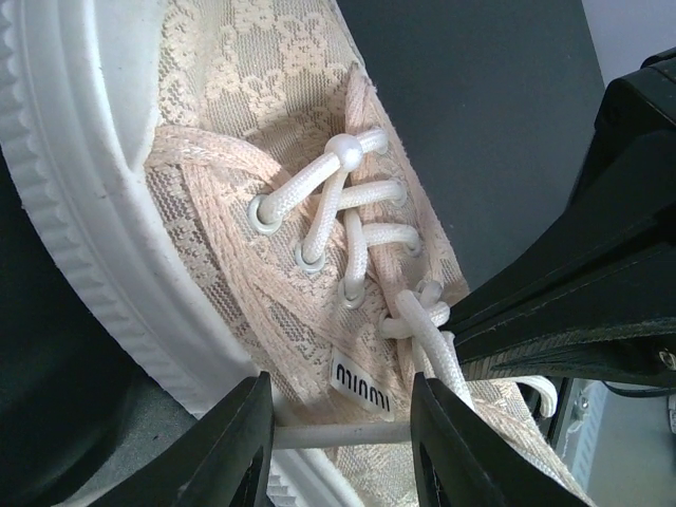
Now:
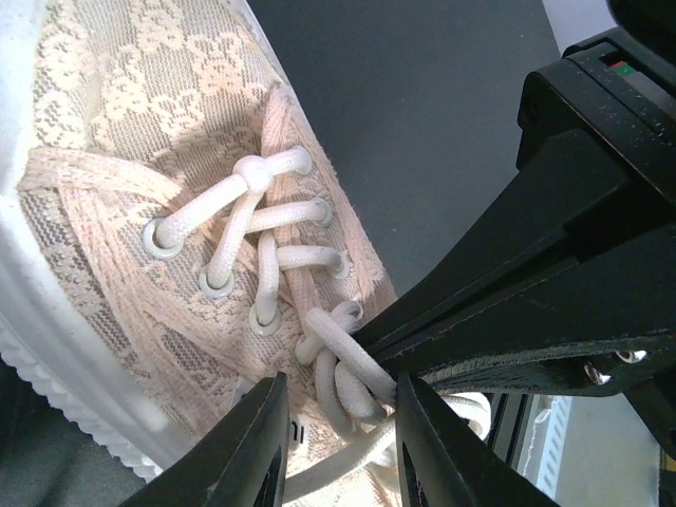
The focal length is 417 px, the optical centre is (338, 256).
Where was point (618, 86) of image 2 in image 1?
out of view
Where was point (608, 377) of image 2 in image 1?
out of view
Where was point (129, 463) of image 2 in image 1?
hidden
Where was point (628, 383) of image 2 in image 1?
out of view
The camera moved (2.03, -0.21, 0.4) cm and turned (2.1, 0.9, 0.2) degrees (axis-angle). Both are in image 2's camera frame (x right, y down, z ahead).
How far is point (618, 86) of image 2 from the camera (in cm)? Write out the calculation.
In image 1: out of view, so can't triangulate
Depth ≈ 9.3 cm
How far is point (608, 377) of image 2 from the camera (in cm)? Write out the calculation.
In image 1: out of view, so can't triangulate
Depth ≈ 10.0 cm
